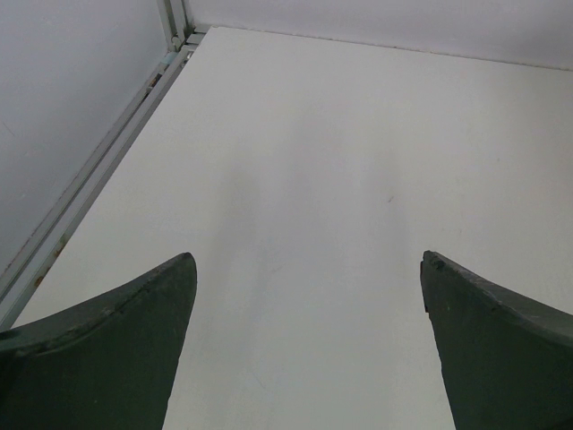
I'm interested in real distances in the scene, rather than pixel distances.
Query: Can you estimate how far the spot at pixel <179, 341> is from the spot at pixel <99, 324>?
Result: Approx. 5.2 centimeters
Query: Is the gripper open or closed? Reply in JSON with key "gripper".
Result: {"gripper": "open"}
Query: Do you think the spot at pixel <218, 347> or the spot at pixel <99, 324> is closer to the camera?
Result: The spot at pixel <99, 324>
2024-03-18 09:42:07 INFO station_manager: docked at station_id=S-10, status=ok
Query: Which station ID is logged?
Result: S-10
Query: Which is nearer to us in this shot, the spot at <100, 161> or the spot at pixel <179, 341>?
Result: The spot at pixel <179, 341>
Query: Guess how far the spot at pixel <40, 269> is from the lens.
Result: Approx. 30.9 centimeters
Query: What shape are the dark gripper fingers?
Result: Wedge-like, with rounded tips
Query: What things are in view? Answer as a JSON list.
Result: ["white flat surface", "two dark gripper fingers", "grey metal rails", "pale panels"]
